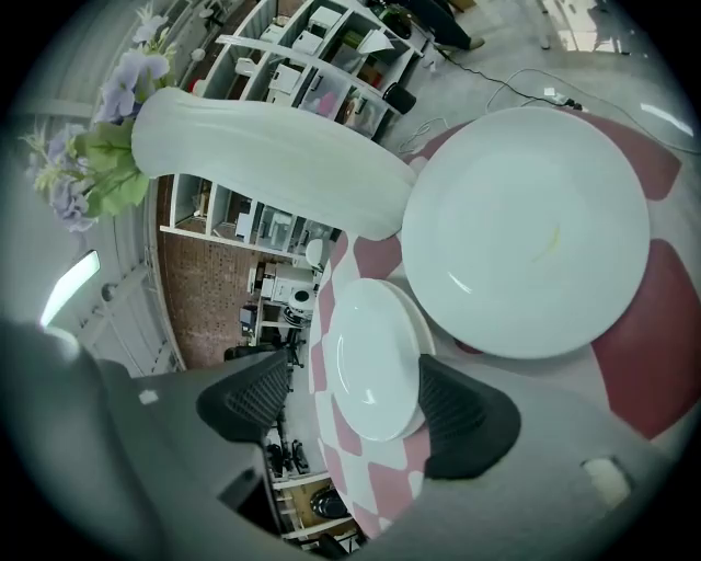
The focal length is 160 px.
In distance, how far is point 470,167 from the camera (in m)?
0.08

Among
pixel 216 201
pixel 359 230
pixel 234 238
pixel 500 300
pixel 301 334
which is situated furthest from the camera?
pixel 301 334

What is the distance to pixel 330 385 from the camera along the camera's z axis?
0.689 ft

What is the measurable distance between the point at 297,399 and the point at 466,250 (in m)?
3.34

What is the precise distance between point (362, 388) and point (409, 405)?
0.06 metres

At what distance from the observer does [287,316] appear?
206.6 cm

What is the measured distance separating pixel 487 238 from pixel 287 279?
2194 mm

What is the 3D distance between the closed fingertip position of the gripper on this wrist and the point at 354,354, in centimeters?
6.2

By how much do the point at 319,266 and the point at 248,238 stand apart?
32.74 inches

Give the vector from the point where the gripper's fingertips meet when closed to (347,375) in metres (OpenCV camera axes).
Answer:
(0.003, 0.055, 0.057)

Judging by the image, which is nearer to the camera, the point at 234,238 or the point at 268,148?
the point at 268,148

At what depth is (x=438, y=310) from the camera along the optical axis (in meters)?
0.09

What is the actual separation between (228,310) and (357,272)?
126.16 inches

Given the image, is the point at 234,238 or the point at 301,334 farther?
the point at 301,334

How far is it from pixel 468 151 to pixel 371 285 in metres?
0.13

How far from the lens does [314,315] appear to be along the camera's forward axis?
1.009ft

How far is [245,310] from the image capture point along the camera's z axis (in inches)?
92.41

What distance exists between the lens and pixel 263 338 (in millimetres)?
2421

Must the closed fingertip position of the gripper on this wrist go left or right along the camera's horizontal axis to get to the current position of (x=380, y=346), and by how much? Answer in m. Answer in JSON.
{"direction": "right", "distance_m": 0.031}

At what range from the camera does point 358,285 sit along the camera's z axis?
165 millimetres

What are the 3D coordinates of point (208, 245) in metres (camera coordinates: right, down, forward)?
(-2.028, -0.415, 1.916)

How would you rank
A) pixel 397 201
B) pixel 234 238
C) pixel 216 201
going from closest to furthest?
pixel 397 201 → pixel 216 201 → pixel 234 238

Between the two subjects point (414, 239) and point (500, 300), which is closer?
point (500, 300)

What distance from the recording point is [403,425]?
3.58 inches

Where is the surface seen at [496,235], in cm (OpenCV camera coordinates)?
(7.4, -2.1, 6.8)

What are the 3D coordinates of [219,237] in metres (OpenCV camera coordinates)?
(-1.367, -0.394, 1.437)

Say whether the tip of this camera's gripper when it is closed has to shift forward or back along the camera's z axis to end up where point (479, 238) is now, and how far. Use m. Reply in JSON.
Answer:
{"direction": "back", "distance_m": 0.030}
